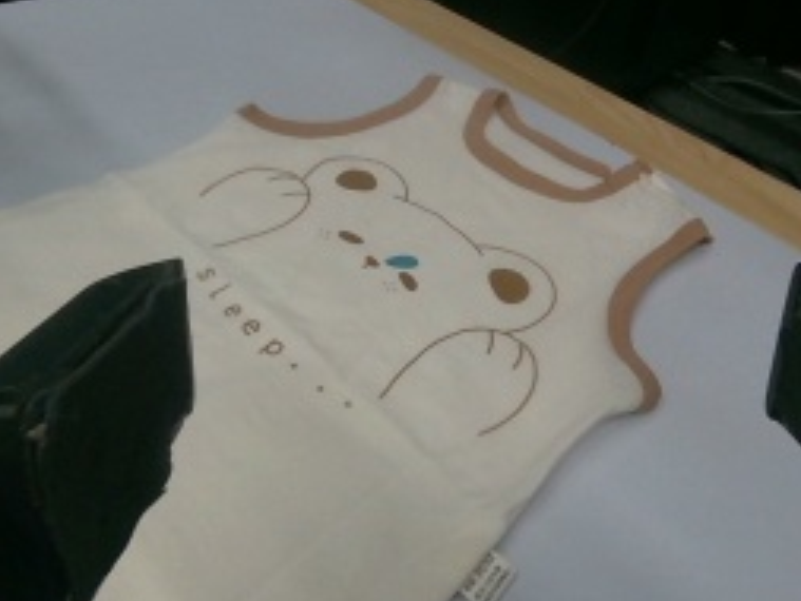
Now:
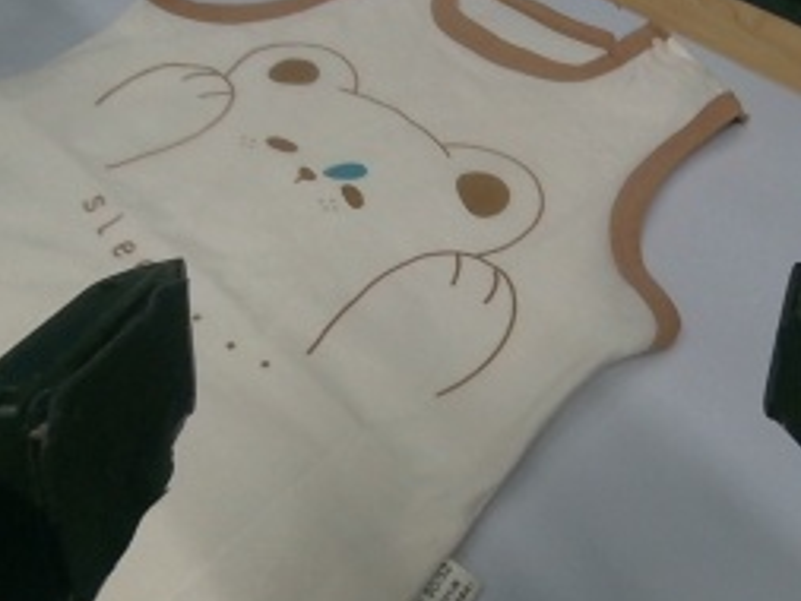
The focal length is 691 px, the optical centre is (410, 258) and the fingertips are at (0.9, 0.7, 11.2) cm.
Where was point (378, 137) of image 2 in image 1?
[426, 236]
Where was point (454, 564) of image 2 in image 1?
[496, 554]
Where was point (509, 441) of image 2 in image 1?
[534, 469]
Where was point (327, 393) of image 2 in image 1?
[397, 428]
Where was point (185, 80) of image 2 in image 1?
[270, 181]
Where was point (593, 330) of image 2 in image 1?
[595, 393]
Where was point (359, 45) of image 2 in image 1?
[407, 162]
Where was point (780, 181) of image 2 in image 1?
[737, 290]
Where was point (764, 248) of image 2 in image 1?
[725, 341]
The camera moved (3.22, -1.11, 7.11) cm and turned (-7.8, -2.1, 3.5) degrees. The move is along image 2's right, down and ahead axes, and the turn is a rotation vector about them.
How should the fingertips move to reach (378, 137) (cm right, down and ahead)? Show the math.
In image 1: (426, 236)
Lens distortion: small
Without the rotation = (426, 236) rotated by (7.8, 2.1, -3.5) degrees = (447, 139)
Shift in x = 447 - 378 = 69 px
Pixels from centre = 447 - 410 = 37 px
Depth = (focal length · move right - pixels from centre · move ahead) / shift = (691 · 3.22 - 37 · 7.11) / 69 = (2225.02 - 263.07) / 69 = 1961.95 / 69 = 28.4 cm
Right of the camera = (x - centre x) · depth / focal length = (378 - 410) · 28.4 / 691 = -1.3 cm
Down from the camera = (y - centre y) · depth / focal length = (137 - 258) · 28.4 / 691 = -5.0 cm
Offset = (right, down, depth) - fingertips = (-1.3, -5.0, 28.4) - (0.9, 0.7, 11.2) = (-2.2, -5.7, 17.2) cm
If I closed now, would that point be between the fingertips? no
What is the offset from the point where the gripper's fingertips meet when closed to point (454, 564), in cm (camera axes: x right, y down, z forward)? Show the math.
In image 1: (496, 554)
Lens distortion: small
Without the rotation = (496, 554) rotated by (7.8, 2.1, -3.5) degrees = (532, 443)
Shift in y = 443 - 564 = -121 px
Pixels from centre = 443 - 258 = 185 px
Depth = (focal length · move down - pixels from centre · move ahead) / shift = (691 · (-1.11) - 185 · 7.11) / (-121) = (-767.01 - 1315.35) / (-121) = -2082.36 / (-121) = 17.2 cm
Right of the camera = (x - centre x) · depth / focal length = (454 - 410) · 17.2 / 691 = 1.1 cm
Down from the camera = (y - centre y) · depth / focal length = (564 - 258) · 17.2 / 691 = 7.6 cm
Offset = (right, down, depth) - fingertips = (1.1, 7.6, 17.2) - (0.9, 0.7, 11.2) = (0.2, 6.9, 6.0) cm
If I closed now, would that point be between the fingertips? no
